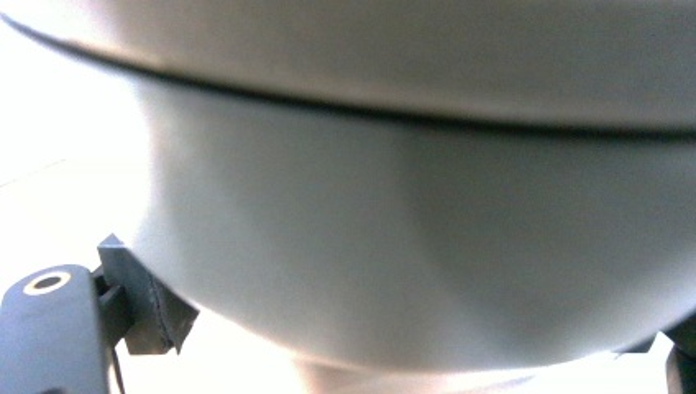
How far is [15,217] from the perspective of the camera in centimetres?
18.3
